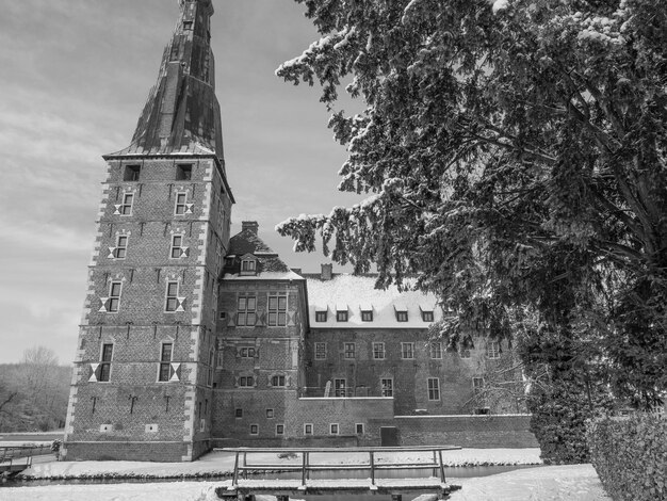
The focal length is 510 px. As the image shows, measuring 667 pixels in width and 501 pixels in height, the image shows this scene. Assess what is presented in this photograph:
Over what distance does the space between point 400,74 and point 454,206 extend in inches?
80.7

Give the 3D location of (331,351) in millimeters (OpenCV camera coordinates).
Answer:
(-112, 7048, 35531)

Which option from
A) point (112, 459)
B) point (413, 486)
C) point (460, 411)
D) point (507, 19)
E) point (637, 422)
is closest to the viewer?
point (507, 19)

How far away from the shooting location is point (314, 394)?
35281mm

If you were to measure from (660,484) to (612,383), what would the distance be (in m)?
2.88

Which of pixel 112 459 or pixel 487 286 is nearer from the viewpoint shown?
pixel 487 286

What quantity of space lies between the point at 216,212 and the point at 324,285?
12.6 m

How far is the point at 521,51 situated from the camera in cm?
548

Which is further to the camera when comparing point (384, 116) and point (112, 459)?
point (112, 459)

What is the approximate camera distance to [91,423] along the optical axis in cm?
2412

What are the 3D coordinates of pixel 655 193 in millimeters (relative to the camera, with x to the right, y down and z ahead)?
(4566, -808, 7191)

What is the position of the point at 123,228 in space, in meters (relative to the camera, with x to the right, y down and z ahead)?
(-11.30, -1.17, 27.27)

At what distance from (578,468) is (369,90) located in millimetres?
11141

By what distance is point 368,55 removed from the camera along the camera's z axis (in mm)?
6691

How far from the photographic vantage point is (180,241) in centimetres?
2697

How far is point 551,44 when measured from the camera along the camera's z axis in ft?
16.9

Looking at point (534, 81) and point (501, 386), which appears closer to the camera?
point (534, 81)

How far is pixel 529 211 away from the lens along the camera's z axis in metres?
8.69

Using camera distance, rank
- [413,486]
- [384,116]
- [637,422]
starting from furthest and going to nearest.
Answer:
1. [413,486]
2. [384,116]
3. [637,422]

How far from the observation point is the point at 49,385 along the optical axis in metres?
76.4

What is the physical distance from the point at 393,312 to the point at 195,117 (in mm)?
18785

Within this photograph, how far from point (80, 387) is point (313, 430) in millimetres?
11958

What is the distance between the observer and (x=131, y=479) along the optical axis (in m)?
19.8
